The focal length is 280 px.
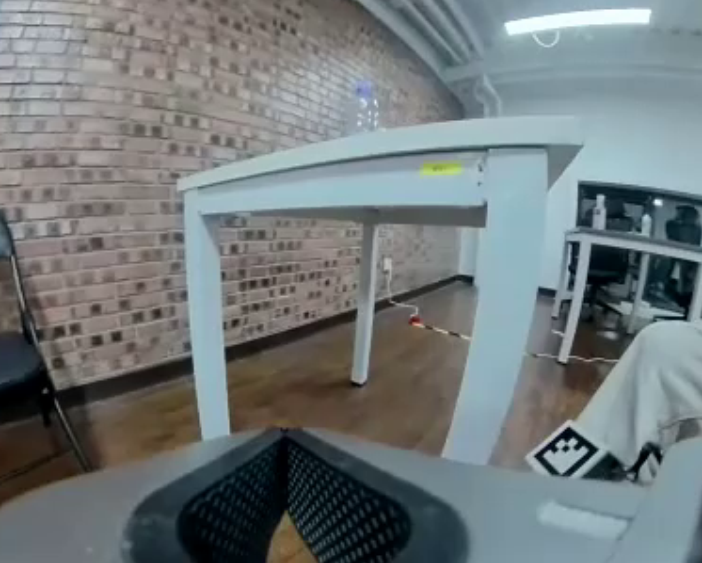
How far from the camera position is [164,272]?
0.981m

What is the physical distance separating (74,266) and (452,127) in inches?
44.91

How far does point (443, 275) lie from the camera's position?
3.530 meters

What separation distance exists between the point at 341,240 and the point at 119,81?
1.476 m

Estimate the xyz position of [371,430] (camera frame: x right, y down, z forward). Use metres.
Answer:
(0.090, 0.522, 0.949)

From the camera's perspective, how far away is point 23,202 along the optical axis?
52.1cm

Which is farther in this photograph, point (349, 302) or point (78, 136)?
point (349, 302)

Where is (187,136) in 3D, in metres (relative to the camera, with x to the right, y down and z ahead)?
(-0.646, -0.617, 0.969)

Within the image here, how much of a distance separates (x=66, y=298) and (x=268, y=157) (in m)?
0.958

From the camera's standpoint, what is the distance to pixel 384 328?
2.009 metres

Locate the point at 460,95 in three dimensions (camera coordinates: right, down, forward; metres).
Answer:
(1.487, -2.347, 3.318)

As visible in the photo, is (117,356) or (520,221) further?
(117,356)

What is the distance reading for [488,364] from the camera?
0.874ft

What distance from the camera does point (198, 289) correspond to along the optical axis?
497 mm

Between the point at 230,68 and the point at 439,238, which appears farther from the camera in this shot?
the point at 439,238

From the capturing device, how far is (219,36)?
977 millimetres

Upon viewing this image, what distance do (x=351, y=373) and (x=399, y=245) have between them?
1459 millimetres

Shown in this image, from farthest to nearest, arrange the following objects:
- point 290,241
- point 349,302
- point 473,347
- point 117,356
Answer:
1. point 349,302
2. point 290,241
3. point 117,356
4. point 473,347

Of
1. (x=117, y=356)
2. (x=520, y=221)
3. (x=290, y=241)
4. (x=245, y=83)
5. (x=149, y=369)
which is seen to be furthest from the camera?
(x=290, y=241)

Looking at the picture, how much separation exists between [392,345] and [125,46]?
1.986 metres

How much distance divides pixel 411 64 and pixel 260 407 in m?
3.029

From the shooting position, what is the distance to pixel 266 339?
1.466 metres

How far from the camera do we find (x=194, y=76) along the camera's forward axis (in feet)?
3.074
